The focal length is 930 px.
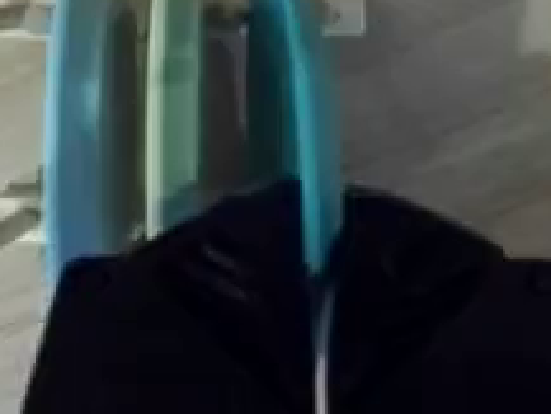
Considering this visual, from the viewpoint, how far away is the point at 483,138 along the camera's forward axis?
1.020 ft

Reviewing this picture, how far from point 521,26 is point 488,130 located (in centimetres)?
3.6

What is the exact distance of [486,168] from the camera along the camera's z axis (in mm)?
313

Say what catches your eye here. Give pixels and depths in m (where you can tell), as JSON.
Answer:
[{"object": "turquoise plate", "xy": [280, 74]}, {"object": "dish rack", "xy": [8, 222], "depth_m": 0.300}]

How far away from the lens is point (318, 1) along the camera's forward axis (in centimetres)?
29.6

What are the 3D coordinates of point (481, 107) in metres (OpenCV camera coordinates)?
(0.069, -0.033, 0.309)

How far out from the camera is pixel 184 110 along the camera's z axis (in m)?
0.21

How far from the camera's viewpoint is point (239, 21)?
0.30 meters

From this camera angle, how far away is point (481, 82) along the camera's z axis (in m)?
0.31

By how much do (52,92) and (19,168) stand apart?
0.401 ft

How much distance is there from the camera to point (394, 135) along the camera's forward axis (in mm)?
314

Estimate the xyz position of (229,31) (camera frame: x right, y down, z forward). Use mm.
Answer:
(-15, -57, 296)

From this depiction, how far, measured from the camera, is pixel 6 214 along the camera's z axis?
31.7cm
